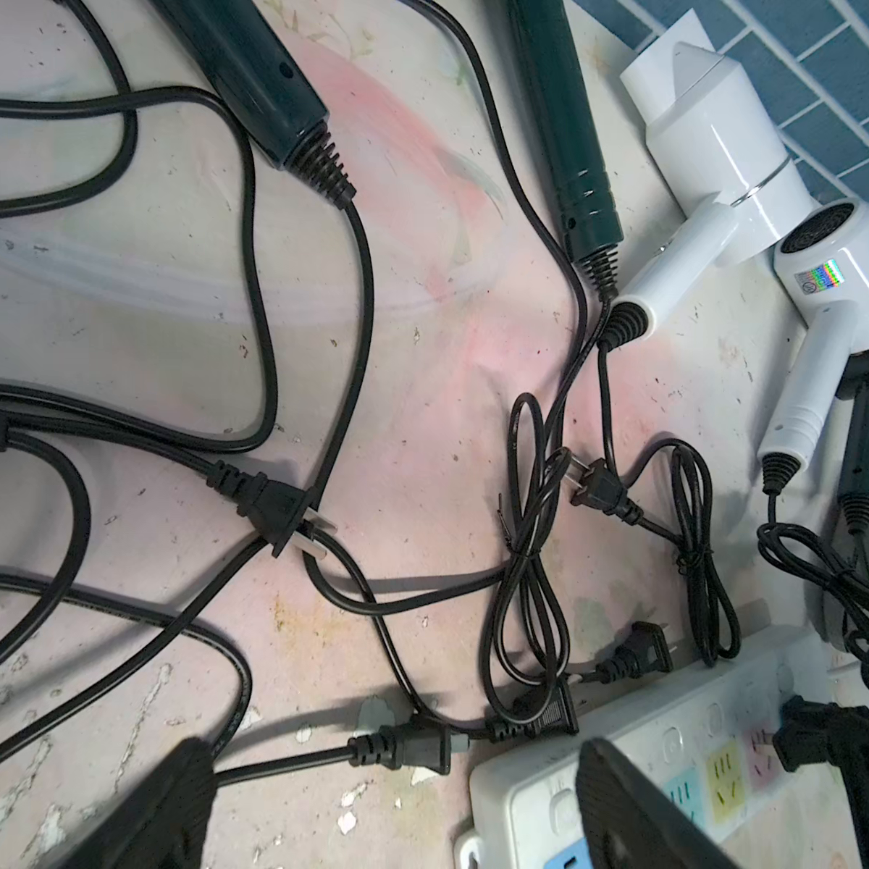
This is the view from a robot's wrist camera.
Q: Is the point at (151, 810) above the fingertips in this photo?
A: no
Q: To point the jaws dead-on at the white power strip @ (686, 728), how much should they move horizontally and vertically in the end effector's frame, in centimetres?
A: 16 centimetres right and 15 centimetres down
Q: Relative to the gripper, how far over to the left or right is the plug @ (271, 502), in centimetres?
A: 5 centimetres left
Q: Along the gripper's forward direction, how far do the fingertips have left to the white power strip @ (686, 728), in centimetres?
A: ~11 centimetres
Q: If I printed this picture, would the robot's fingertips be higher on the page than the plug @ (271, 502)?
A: no
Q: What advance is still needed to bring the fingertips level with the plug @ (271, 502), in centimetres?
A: ~10 centimetres
